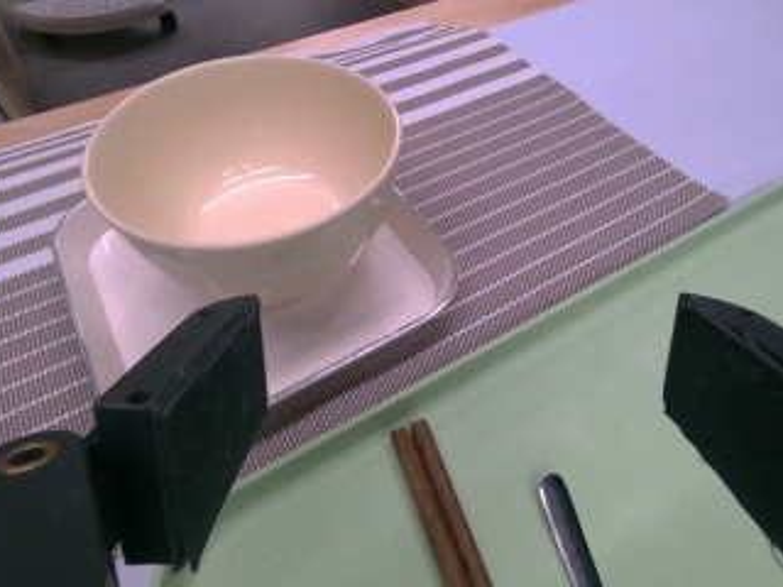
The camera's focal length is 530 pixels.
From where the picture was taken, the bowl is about 25.8 cm away.
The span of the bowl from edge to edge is 12.0 cm.
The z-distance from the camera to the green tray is 20.9 cm.
